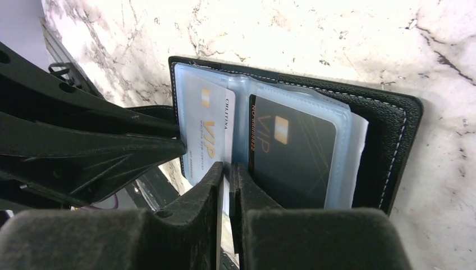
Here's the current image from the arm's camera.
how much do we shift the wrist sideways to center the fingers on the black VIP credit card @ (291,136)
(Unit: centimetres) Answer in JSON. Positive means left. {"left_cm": -3.0}
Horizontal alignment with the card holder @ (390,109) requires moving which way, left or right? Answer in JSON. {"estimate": "right"}
